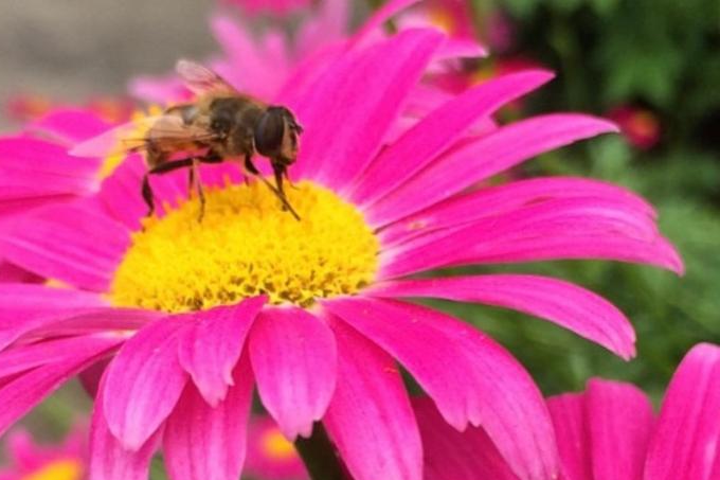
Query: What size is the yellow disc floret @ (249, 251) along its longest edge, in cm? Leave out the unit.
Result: 2.0
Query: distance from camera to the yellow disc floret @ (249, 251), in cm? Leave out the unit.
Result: 16.0
